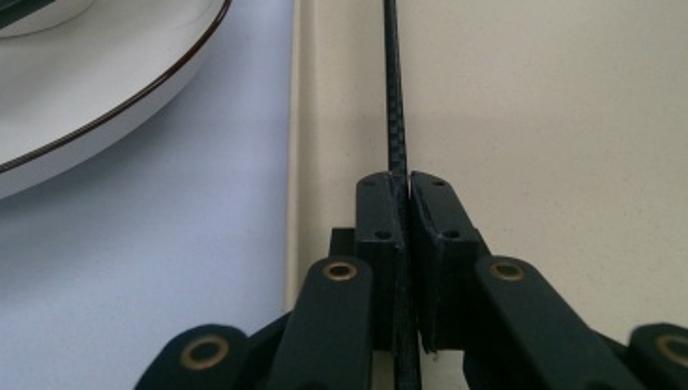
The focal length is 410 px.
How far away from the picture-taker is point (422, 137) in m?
0.134

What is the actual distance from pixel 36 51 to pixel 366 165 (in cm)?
12.2

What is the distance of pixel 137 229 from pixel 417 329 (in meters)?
0.079

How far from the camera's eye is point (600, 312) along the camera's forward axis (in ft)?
0.338

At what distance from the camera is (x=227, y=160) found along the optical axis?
0.419 ft

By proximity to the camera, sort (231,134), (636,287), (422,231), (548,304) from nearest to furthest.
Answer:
(548,304), (422,231), (636,287), (231,134)

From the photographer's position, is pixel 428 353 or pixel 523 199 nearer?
pixel 428 353

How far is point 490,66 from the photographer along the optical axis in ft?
0.517

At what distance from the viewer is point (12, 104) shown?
130 millimetres

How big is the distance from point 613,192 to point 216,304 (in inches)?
4.83

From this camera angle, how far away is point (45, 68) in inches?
5.48

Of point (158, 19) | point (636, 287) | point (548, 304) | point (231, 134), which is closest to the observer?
point (548, 304)

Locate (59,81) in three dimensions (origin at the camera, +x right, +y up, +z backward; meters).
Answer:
(-0.094, 0.038, -0.136)

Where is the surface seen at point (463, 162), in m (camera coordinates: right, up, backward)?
(0.039, 0.011, -0.129)

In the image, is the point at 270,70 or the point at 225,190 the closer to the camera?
the point at 225,190

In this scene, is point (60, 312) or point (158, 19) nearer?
point (60, 312)

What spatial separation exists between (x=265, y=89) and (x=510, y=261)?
107mm

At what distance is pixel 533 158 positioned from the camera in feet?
0.432

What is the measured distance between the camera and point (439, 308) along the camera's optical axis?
7.8cm

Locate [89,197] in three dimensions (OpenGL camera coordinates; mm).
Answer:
(-72, -1, -118)

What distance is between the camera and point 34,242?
0.110 meters

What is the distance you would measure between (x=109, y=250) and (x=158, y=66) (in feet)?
0.218

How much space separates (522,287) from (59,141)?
0.325ft
